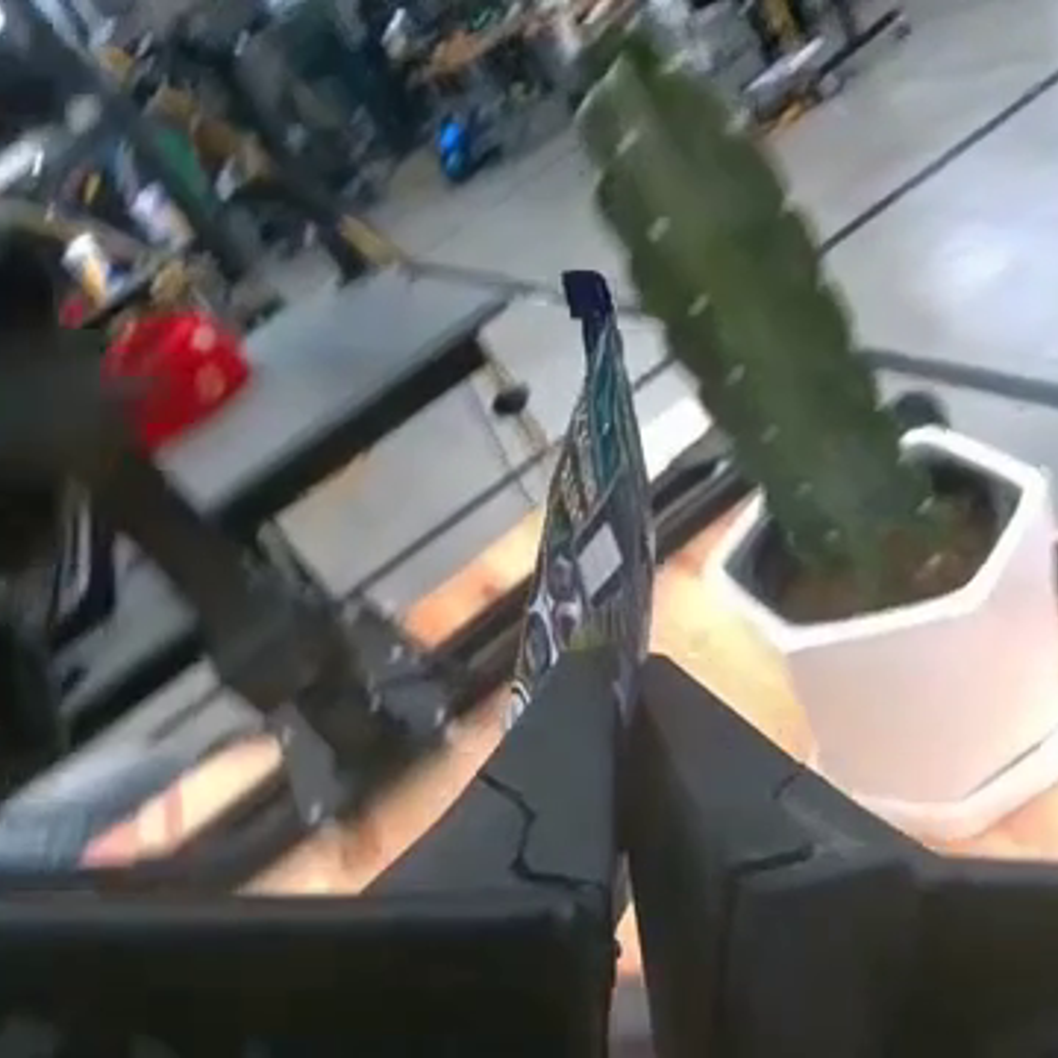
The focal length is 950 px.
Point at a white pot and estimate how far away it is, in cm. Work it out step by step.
Position in the image: (930, 677)
Opposite edges: (801, 702), (1052, 567)
Size in the image = √((1052 − 801)² + (702 − 567)²) = 285 px
Physical size ≈ 11.5 cm
Depth = focal length × physical size ÷ size in the image = 950 × 11.5 ÷ 285 = 38.3 cm
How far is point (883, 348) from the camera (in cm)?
249.2
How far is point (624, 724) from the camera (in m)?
0.088
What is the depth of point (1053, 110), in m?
3.060
